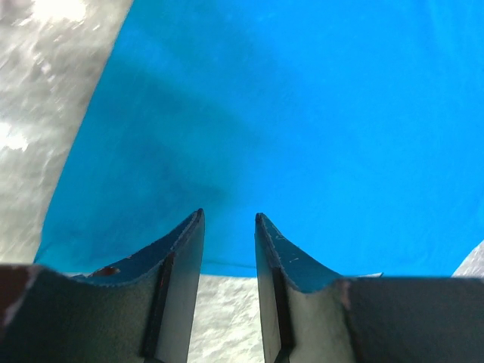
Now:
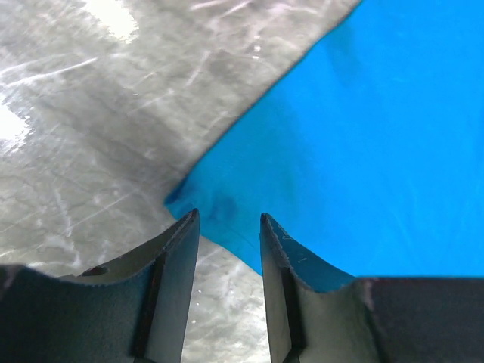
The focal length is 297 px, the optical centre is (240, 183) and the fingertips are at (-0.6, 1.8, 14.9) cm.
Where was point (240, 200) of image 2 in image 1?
[119, 229]
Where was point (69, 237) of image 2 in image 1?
out of view
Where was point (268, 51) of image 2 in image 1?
[62, 64]
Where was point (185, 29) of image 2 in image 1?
out of view
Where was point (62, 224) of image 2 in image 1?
out of view
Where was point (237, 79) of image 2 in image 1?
[43, 111]
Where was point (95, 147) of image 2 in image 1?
out of view
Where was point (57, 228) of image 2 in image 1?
out of view
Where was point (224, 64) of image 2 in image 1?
[14, 104]
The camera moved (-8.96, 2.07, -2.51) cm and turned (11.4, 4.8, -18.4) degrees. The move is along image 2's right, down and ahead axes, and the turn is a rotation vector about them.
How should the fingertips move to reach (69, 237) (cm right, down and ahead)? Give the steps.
Match in image 1: out of view, so can't triangulate
Depth by eye ~ 14.8 cm
Right of the camera ~ -8.7 cm
Down from the camera ~ 2.7 cm
From the fingertips = (right, down, depth) - fingertips = (-8.7, 2.7, 14.8) - (-0.6, 1.8, 14.9) = (-8.1, 0.9, -0.1) cm
If I closed now, would that point be between the fingertips? no
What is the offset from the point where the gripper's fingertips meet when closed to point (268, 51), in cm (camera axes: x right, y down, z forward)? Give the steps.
Match in image 1: (62, 64)
Lens distortion: small
Corrected for the turn = (62, 64) rotated by (-11.4, -4.8, 18.4) degrees = (79, 72)
Parallax in x = 79 - 268 = -189 px
Pixels from centre = 79 - 240 = -161 px
Depth = (focal length * move right - pixels from centre * move ahead) / parallax = (297 * (-8.96) - (-161) * (-2.51)) / (-189) = (-2661.12 - 404.11) / (-189) = -3065.23 / (-189) = 16.2 cm
Right of the camera = (x - centre x) * depth / focal length = (268 - 240) * 16.2 / 297 = 1.5 cm
Down from the camera = (y - centre y) * depth / focal length = (51 - 183) * 16.2 / 297 = -7.2 cm
From the fingertips = (right, down, depth) - fingertips = (1.5, -7.2, 16.2) - (-0.6, 1.8, 14.9) = (2.1, -9.0, 1.3) cm
If I closed now, would that point be between the fingertips? no
